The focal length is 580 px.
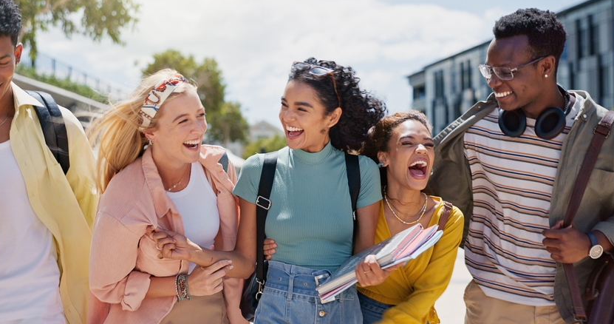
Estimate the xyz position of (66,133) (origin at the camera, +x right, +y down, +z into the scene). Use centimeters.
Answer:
(-126, -15, 300)

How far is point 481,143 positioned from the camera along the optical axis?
133 inches

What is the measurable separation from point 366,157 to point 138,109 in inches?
46.6

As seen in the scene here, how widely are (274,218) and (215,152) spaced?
1.58 feet

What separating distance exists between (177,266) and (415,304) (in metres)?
1.16

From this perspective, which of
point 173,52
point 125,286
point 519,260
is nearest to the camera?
point 125,286

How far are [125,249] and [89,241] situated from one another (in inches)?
19.3

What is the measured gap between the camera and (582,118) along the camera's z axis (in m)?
3.04

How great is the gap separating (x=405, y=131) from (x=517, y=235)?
84cm

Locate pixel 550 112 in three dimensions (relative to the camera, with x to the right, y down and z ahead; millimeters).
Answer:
(1316, -266, 3160)

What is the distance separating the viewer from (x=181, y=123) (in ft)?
9.18

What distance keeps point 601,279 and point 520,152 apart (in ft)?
2.51

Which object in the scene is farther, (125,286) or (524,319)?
(524,319)

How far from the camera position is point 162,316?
267 centimetres

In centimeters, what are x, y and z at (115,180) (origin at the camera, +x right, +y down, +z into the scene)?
(-92, 9, 275)

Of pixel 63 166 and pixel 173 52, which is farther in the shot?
pixel 173 52

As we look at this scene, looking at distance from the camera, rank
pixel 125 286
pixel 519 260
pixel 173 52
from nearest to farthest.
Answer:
pixel 125 286
pixel 519 260
pixel 173 52

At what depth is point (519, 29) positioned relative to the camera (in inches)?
127

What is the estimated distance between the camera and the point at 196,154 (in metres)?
2.81

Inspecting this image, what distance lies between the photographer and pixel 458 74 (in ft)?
207

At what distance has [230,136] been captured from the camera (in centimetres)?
6806

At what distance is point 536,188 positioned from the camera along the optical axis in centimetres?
315

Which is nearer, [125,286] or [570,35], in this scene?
[125,286]
